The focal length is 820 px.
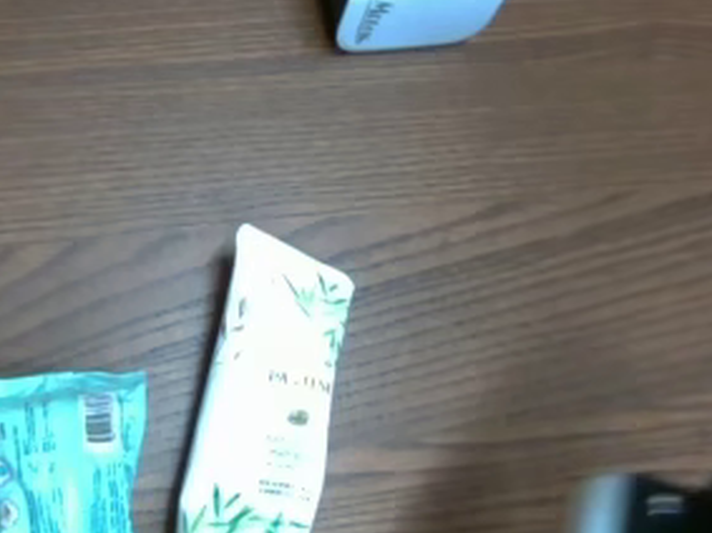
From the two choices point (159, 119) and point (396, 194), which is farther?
point (396, 194)

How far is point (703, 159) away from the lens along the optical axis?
515 millimetres

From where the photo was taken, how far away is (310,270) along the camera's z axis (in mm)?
388

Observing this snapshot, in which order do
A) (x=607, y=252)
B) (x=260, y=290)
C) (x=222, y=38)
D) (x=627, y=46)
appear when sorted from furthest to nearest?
(x=627, y=46) → (x=607, y=252) → (x=222, y=38) → (x=260, y=290)

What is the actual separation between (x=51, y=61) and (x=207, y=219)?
114 mm

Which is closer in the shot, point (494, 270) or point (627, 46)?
point (494, 270)

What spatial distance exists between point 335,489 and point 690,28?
0.356 meters

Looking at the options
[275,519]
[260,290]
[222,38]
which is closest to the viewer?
[275,519]

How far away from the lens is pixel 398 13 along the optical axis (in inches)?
16.98

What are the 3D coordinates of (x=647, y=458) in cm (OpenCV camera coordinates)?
(15.3, 10.3, 45.5)

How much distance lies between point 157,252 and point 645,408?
274 mm

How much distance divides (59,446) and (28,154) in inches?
5.79

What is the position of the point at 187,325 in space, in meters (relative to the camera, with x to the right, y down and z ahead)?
(-0.084, 0.029, 0.395)

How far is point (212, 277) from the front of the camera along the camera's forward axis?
1.329 feet

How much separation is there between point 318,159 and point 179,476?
0.179m

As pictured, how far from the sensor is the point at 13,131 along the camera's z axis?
39.2 cm

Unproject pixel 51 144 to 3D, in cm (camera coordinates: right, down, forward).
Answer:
(-15.3, -6.1, 39.6)

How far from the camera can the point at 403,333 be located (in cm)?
43.0

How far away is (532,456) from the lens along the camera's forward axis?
43.5cm

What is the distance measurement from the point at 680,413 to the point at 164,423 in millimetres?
280

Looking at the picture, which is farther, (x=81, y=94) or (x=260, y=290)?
(x=81, y=94)

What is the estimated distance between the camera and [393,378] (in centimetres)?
42.2

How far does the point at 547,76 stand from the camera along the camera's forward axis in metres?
0.496
